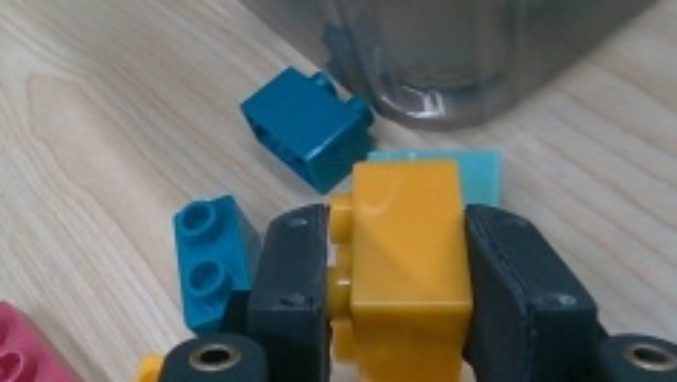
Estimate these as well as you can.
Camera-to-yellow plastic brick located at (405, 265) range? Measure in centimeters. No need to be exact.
About 9 cm.
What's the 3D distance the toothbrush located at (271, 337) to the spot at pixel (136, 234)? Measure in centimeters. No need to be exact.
No toothbrush in view.
